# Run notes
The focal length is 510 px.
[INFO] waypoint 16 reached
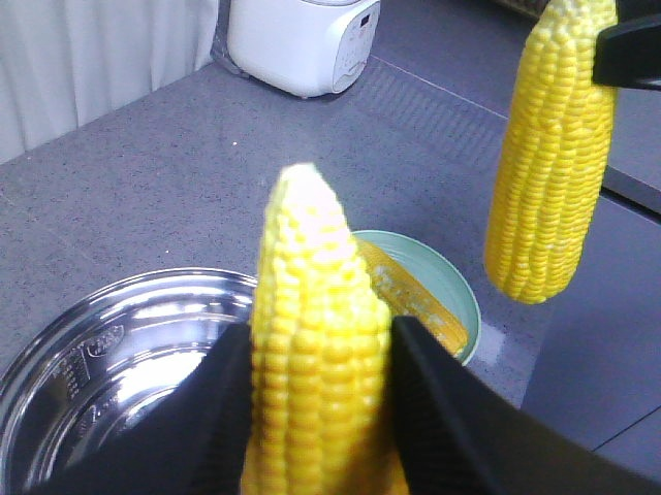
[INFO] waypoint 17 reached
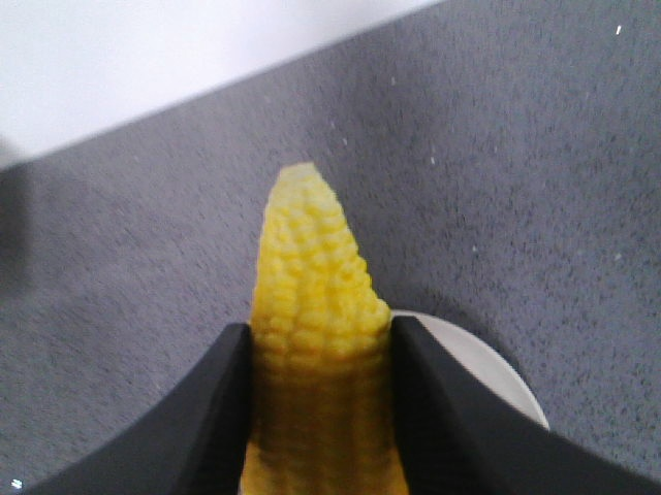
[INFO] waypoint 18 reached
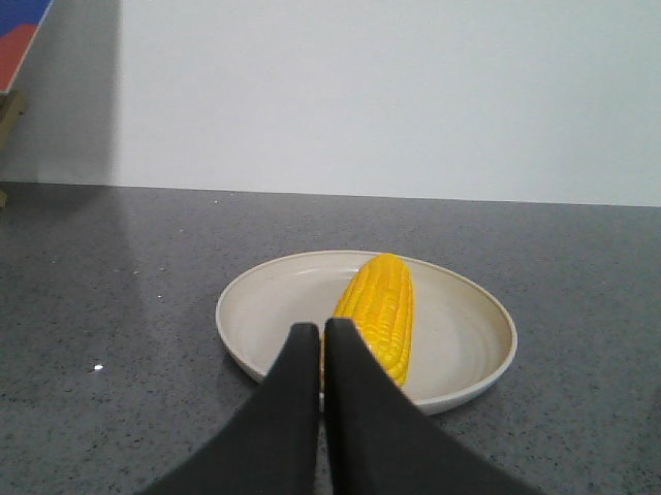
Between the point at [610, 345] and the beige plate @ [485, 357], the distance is 11.3 cm.
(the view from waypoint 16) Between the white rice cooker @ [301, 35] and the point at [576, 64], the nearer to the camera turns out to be the point at [576, 64].
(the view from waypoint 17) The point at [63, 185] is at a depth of 53.4 cm.
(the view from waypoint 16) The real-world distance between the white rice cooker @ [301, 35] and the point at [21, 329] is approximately 53.5 cm.
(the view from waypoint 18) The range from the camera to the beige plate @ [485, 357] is 33.0 cm.
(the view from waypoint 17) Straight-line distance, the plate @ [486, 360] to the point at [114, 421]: 30.7 cm.
